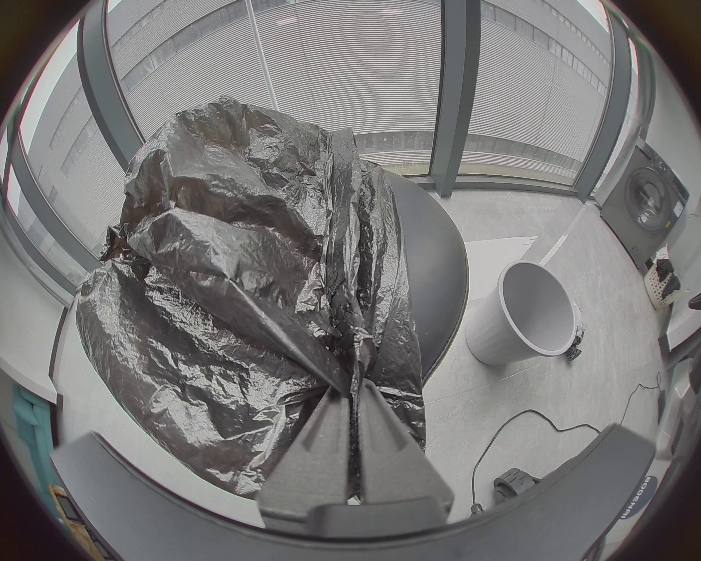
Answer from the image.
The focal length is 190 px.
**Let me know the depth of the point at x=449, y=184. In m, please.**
0.823 meters

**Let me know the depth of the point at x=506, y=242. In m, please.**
0.686 meters

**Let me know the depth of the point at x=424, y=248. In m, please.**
0.125 meters

